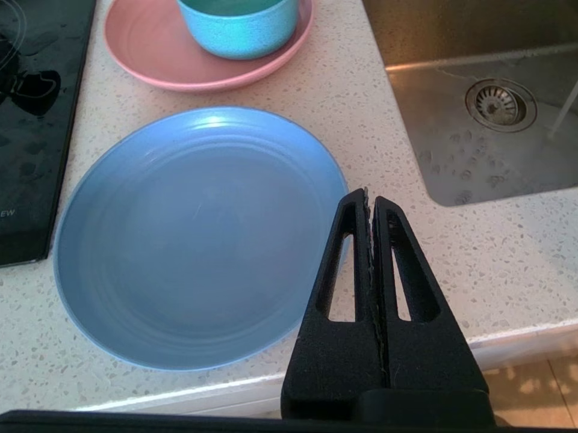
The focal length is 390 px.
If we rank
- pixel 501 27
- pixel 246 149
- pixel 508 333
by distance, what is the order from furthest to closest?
pixel 501 27 > pixel 246 149 > pixel 508 333

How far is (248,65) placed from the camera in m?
0.38

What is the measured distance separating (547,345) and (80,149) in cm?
41.8

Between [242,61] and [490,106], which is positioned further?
[490,106]

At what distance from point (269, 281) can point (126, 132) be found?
19.5cm

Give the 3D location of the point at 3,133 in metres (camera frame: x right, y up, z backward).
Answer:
(-0.248, 0.072, -0.368)

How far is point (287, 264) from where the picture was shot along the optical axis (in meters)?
0.28

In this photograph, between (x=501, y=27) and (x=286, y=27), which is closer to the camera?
(x=286, y=27)

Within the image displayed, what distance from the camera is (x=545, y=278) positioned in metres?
0.26

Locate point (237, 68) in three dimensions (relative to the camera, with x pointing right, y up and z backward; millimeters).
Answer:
(-48, 142, -382)

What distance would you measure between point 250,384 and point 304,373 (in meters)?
0.20

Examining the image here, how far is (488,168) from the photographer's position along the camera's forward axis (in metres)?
0.58

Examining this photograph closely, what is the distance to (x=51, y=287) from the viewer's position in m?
0.30

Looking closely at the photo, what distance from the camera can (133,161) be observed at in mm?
327

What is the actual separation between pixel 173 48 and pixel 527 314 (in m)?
0.40

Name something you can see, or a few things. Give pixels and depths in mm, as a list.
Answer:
- teal bowl (237, 24): 341 mm
- light-blue plate (200, 234): 303 mm
- pink plate (152, 47): 406 mm

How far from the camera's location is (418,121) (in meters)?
0.63

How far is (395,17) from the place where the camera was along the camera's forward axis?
0.59 metres
